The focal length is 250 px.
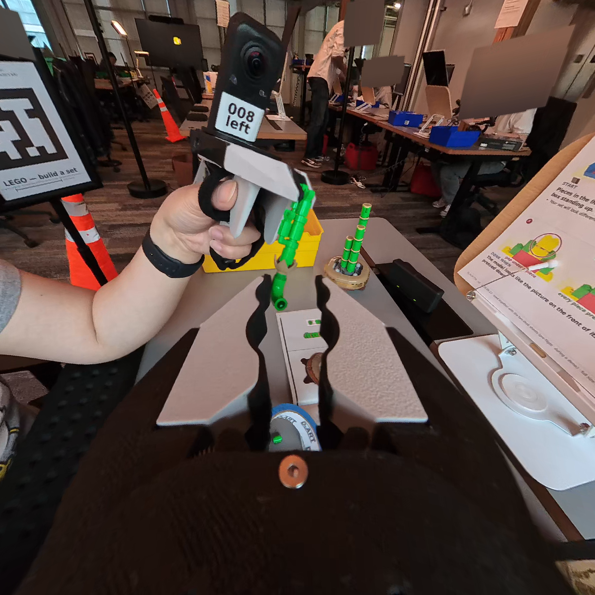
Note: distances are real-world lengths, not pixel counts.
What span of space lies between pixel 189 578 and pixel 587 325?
0.390 meters

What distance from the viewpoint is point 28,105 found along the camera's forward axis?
1.929 ft

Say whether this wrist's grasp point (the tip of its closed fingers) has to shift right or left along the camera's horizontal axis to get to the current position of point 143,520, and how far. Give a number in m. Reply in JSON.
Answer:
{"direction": "left", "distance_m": 0.026}

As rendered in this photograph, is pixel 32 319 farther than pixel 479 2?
No

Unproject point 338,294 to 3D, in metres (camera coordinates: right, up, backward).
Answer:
(0.019, 0.001, -0.114)

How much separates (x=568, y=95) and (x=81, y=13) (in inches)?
373.47

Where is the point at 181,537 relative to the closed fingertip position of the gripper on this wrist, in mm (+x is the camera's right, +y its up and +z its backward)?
(-18, -54, 111)

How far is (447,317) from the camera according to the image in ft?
1.719

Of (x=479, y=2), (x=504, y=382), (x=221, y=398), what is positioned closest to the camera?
(x=221, y=398)

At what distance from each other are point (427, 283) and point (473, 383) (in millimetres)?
198

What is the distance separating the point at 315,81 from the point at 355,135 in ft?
2.814

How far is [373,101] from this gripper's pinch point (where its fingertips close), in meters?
3.857

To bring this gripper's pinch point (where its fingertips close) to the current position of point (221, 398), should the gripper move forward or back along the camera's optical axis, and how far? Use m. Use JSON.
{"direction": "back", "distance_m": 0.085}

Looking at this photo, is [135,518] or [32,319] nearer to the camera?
[135,518]

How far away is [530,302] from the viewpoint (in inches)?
12.06

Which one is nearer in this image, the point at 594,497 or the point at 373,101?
the point at 594,497

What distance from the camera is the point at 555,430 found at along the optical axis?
1.169 ft

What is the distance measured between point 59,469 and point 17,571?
7.9cm

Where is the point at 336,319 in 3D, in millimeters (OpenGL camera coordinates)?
(15, -9, -98)

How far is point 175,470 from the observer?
0.166 feet

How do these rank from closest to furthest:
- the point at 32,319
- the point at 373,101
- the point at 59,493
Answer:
the point at 59,493, the point at 32,319, the point at 373,101

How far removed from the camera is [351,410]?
0.067m

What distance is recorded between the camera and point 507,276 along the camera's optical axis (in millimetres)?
333

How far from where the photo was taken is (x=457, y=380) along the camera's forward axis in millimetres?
417

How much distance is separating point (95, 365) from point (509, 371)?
26.13 inches

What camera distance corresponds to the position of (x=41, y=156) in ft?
2.106

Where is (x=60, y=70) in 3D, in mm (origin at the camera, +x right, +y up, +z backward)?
(-2095, 2013, -2211)
